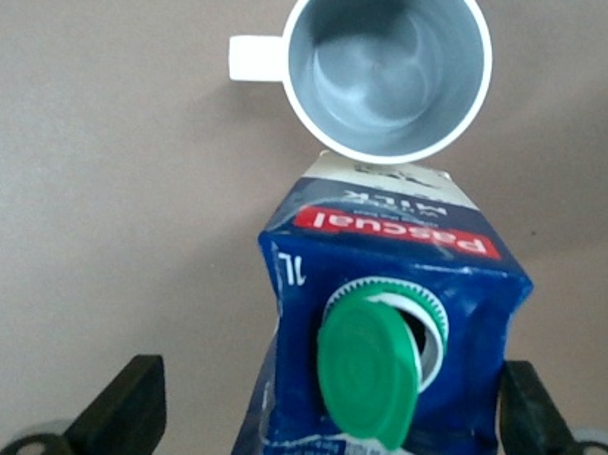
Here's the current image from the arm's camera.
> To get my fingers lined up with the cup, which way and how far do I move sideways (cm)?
right 1.6 cm
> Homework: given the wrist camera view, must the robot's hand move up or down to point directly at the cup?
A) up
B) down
A
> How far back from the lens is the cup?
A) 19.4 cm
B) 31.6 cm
B
